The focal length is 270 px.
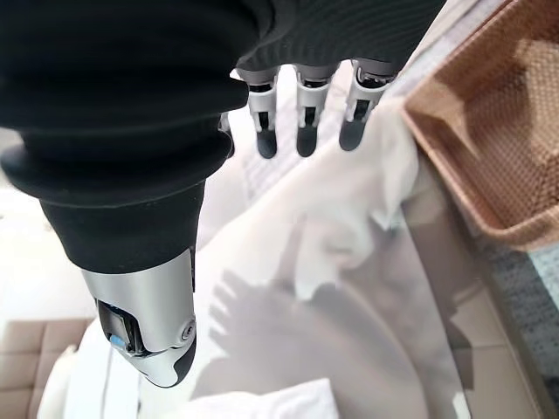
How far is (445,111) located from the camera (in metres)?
0.502

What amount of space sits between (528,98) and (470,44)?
129 mm

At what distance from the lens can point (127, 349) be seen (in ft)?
0.256

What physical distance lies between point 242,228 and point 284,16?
0.404 metres

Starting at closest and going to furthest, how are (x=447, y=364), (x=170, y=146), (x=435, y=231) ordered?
(x=170, y=146), (x=447, y=364), (x=435, y=231)

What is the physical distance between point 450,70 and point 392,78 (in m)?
0.438

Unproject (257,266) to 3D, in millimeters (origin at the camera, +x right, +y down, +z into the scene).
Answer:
(-16, 64, 408)

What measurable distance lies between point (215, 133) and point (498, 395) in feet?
1.398

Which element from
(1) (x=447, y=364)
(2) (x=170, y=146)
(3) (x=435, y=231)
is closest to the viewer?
(2) (x=170, y=146)

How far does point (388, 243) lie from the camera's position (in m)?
0.428

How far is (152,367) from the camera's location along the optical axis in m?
0.083

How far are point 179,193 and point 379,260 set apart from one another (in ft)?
1.308

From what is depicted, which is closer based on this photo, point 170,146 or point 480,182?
point 170,146

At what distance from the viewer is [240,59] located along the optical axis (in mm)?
69

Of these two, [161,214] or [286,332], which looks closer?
[161,214]

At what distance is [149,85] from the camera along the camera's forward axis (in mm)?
51

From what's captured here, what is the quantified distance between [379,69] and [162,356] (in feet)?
0.427

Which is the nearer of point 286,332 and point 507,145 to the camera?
point 286,332

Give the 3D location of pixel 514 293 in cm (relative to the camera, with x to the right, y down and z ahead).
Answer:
(44.3, 12.7, 49.8)

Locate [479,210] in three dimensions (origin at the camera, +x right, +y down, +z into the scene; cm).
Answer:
(27.4, -1.7, 35.9)

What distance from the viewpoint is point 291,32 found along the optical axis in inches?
3.21

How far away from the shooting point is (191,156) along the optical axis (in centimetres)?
6.1

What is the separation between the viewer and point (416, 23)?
0.085 metres
